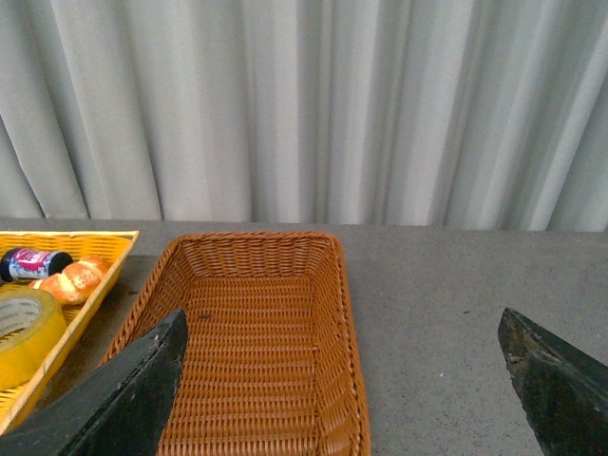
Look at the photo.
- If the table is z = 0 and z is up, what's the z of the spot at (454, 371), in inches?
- 0.0 in.
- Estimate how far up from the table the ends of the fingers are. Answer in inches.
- 11.1 in.
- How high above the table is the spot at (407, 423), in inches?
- 0.0 in.
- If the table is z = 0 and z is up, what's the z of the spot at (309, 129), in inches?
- 7.0 in.
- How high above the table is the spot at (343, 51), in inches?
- 12.0 in.
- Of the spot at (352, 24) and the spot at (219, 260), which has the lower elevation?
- The spot at (219, 260).
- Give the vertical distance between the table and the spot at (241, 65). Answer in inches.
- 11.2 in.
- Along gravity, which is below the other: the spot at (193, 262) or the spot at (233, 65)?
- The spot at (193, 262).
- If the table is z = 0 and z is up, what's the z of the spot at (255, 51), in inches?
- 12.0 in.
